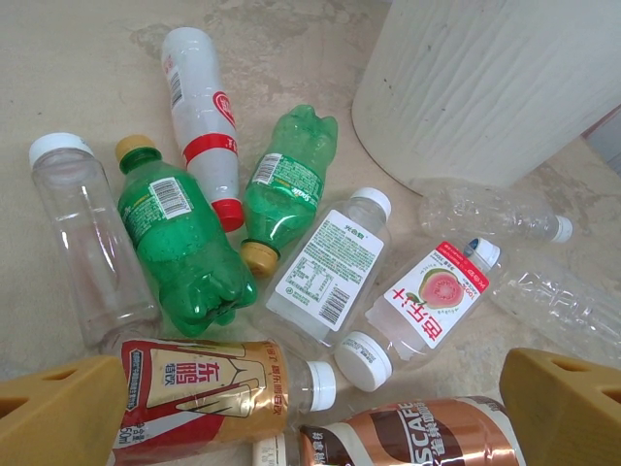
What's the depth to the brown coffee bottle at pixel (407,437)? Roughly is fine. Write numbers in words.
two hundred twenty-one millimetres
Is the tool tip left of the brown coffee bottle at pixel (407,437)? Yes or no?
yes
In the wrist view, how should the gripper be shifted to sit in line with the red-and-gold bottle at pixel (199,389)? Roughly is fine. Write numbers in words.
left: fifty-seven millimetres / down: eighty-seven millimetres
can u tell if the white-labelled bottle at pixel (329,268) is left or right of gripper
right
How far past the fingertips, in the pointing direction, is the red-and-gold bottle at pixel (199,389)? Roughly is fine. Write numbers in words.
sixty-nine millimetres
